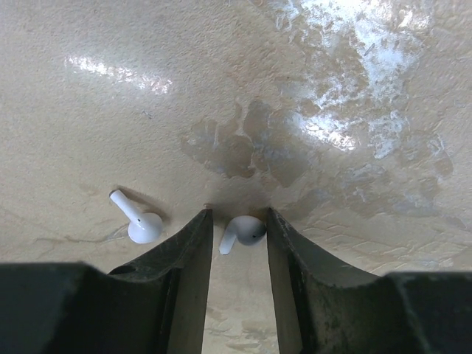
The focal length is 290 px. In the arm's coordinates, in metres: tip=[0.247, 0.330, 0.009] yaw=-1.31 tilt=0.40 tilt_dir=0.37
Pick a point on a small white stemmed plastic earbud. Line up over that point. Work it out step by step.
Small white stemmed plastic earbud: pixel (248, 228)
Spot straight below the gripper: (239, 215)
Error right in the picture ≈ 0.005 m
Error up in the picture ≈ -0.008 m
Picture right, in the arm's axes = (cos(yaw), sin(yaw)) = (cos(-1.31), sin(-1.31)) = (0.258, -0.966)
Picture up, in the arm's axes = (-sin(yaw), cos(yaw)) = (0.966, 0.258)
Move = error right × picture right + error up × picture up = 0.005 × (0.258, -0.966) + (-0.008) × (0.966, 0.258) = (-0.006, -0.007) m
New position = tip + move = (0.247, 0.330) + (-0.006, -0.007) = (0.241, 0.323) m
Length of the move = √((-0.006)² + (-0.007)²) = 0.009 m
Lined up already (within 0.02 m)? 0.009 < 0.02, so yes
